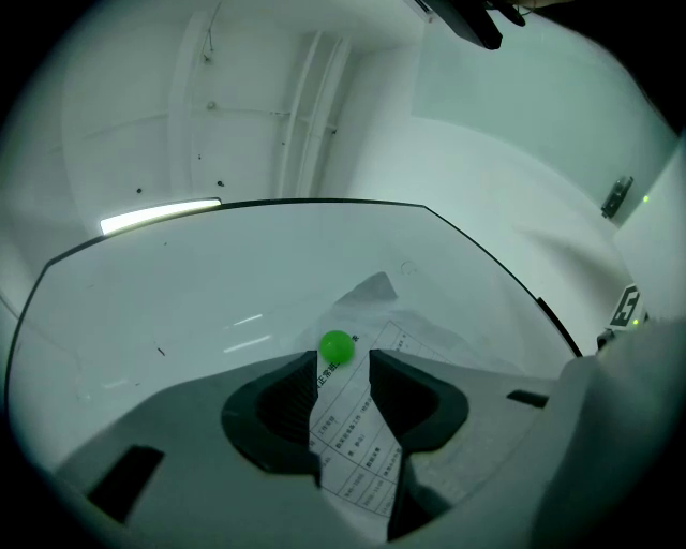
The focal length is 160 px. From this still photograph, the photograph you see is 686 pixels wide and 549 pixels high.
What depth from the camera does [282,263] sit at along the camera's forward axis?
7.82 inches

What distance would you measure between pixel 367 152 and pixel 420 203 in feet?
2.75

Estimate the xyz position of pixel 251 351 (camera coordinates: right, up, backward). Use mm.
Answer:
(-78, -66, -118)

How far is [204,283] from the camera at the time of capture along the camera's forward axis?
0.481ft

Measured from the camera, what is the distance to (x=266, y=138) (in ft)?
4.77

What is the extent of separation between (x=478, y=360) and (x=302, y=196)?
7.218ft

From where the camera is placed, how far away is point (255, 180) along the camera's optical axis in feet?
5.72

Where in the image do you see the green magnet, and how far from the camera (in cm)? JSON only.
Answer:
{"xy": [338, 347], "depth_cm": 13.3}

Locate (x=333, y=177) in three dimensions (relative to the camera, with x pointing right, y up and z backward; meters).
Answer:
(-0.127, 1.233, -1.896)

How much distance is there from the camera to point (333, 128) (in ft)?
5.48

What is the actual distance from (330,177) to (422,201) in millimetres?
1340

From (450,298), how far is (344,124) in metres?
2.31

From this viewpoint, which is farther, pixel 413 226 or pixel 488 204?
pixel 488 204

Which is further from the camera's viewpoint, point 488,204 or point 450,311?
point 488,204

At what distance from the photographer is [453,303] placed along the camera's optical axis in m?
0.22

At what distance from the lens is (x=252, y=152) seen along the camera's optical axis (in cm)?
149.0

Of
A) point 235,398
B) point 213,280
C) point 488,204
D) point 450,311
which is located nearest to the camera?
point 235,398

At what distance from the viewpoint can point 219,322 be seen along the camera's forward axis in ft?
0.41
